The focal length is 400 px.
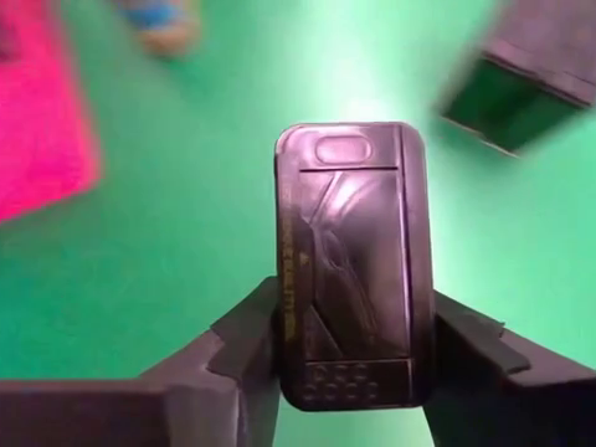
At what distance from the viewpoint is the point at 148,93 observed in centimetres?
29.2

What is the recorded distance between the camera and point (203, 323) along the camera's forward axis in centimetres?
27.0

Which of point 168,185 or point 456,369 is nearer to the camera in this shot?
point 456,369

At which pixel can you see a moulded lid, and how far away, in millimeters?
(355, 262), 81 millimeters

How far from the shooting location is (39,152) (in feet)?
0.94

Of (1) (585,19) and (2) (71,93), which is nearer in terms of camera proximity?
(1) (585,19)

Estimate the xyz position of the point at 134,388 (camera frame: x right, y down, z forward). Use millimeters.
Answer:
(-14, 14, 35)

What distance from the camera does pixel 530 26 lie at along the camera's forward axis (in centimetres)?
18.8

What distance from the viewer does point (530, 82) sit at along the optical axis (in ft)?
0.62

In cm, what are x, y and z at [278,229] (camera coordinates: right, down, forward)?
(-0.4, 0.1, 8.4)

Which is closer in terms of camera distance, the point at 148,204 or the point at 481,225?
the point at 481,225

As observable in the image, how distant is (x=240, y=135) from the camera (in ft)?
0.93

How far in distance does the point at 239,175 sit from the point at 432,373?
0.22m

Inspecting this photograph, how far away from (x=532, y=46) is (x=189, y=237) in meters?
0.23

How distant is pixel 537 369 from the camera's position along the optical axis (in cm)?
6.0

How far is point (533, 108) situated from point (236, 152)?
0.18m

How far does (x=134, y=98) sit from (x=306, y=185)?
0.25 meters

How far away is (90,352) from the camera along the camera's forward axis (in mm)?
274
